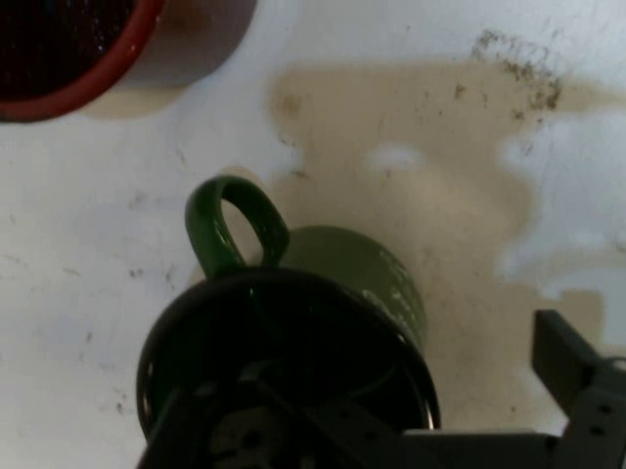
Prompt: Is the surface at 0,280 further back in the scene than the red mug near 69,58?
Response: Yes

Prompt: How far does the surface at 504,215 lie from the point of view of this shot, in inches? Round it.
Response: 8 in

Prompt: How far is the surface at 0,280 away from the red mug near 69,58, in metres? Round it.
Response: 0.11 m

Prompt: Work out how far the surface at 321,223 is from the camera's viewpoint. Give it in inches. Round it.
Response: 9 in

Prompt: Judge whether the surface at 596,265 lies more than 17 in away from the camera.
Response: No

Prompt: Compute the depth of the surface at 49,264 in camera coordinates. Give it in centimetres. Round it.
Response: 26 cm

